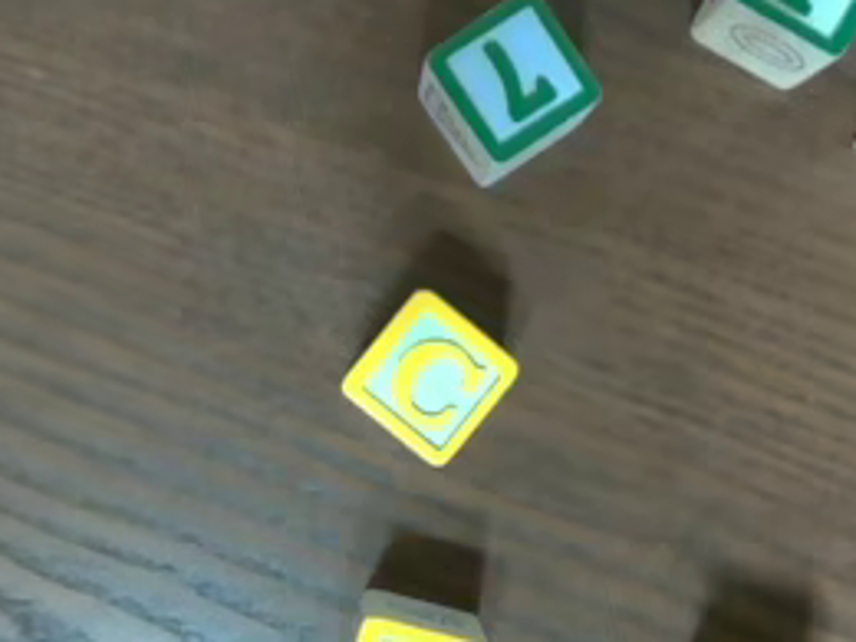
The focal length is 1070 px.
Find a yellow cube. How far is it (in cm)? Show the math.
Pixel: (432, 376)
Endpoints: (380, 338), (483, 420)
Size in the image = sqrt((483 - 380)**2 + (420 - 338)**2) = 132 px
True size ~ 3.0 cm
Distance = focal length * true size / size in the image = 1070 * 3.0 / 132 = 24.3 cm
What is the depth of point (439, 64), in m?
0.240
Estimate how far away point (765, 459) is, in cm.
27.5
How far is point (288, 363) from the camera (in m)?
0.270
